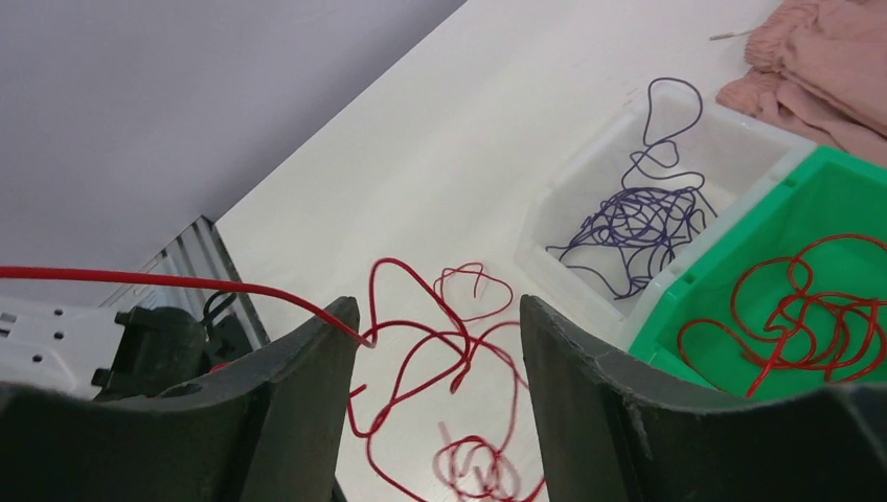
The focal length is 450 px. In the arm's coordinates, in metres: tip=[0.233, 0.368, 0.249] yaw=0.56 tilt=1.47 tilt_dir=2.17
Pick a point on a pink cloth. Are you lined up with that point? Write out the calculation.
Pink cloth: at (811, 89)
Where the gripper would land, going straight down: (561, 436)
Gap right in the image ≈ 0.234 m
Gap up in the image ≈ 0.229 m
Image right, in the arm's axes = (cos(yaw), sin(yaw)) = (cos(0.56), sin(0.56)) = (0.847, 0.531)
Image up, in the arm's axes = (-sin(yaw), cos(yaw)) = (-0.531, 0.847)
Move = gap right × image right + gap up × image up = 0.234 × (0.847, 0.531) + 0.229 × (-0.531, 0.847) = (0.077, 0.318) m
New position = tip + move = (0.233, 0.368) + (0.077, 0.318) = (0.310, 0.686) m
Length of the move = √(0.077² + 0.318²) = 0.327 m
Lined up (within 0.02 m)? 0.327 ≥ 0.02, so no
